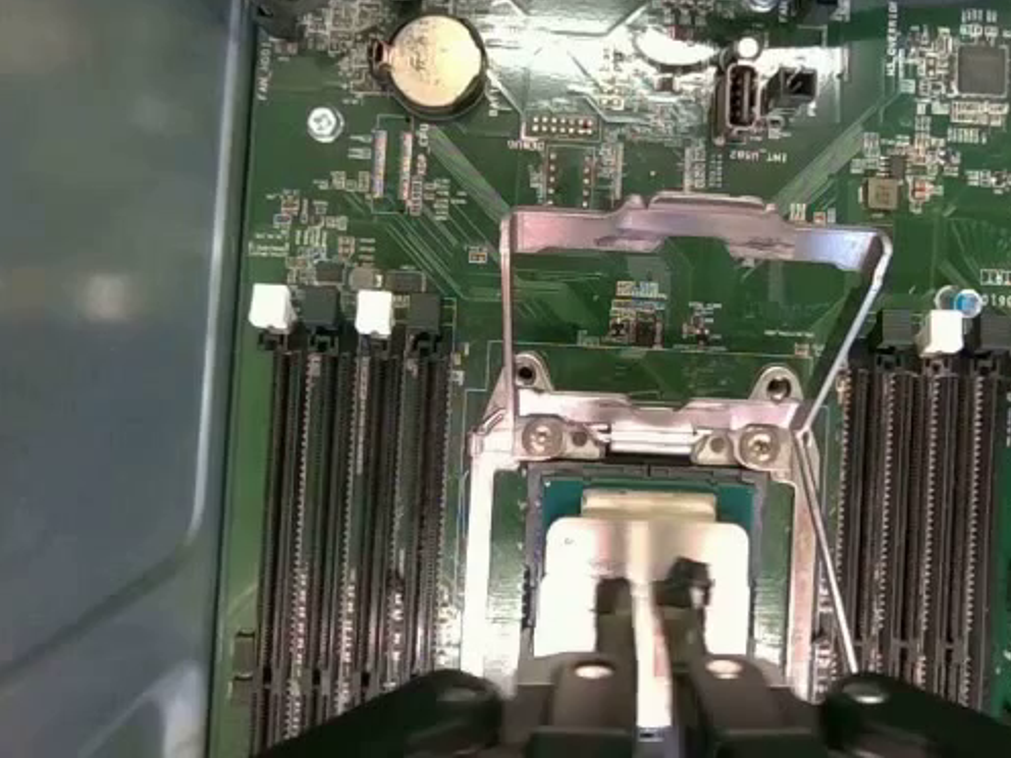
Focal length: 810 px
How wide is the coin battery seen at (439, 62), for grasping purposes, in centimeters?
around 2.2 cm
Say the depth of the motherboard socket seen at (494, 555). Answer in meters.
around 0.174 m
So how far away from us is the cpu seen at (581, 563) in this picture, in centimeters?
around 16.8 cm
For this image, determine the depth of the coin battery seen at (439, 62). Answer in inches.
around 6.8 in
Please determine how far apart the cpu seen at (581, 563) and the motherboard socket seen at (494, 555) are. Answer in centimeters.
around 2.0 cm
